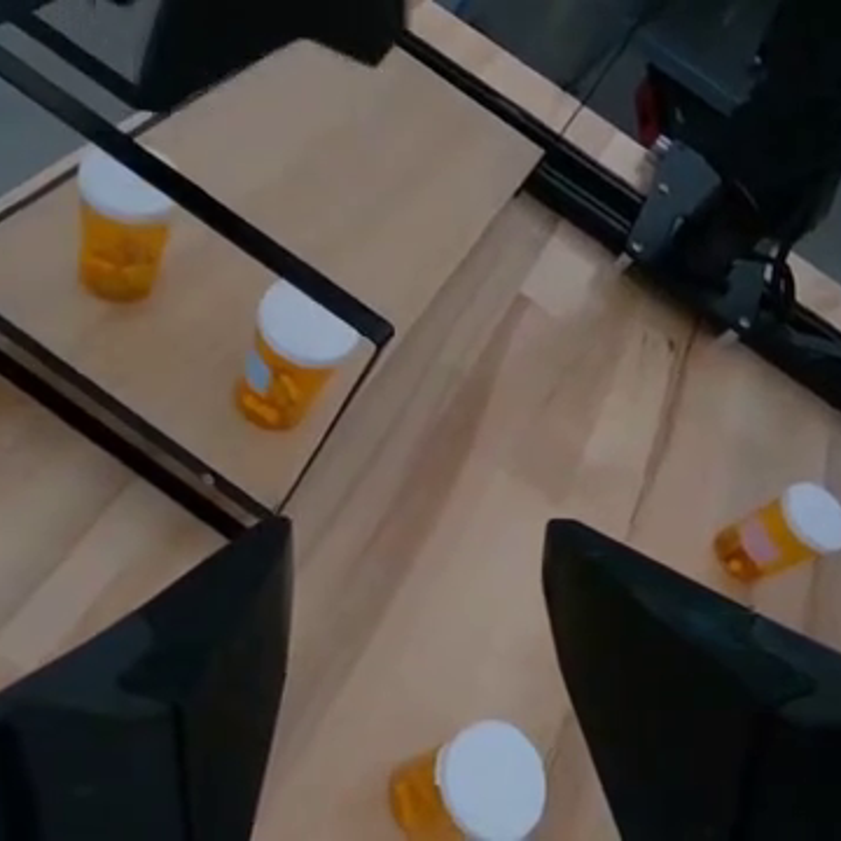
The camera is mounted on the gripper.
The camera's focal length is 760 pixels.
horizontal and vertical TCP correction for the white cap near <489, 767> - right: 4.0 cm and down: 17.3 cm
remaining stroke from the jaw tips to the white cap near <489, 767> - 13.9 cm
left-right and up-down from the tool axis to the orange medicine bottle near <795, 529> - right: 24.6 cm and down: 15.3 cm
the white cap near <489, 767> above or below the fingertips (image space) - below
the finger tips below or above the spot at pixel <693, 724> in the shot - above
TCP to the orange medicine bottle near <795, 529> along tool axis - 30.4 cm
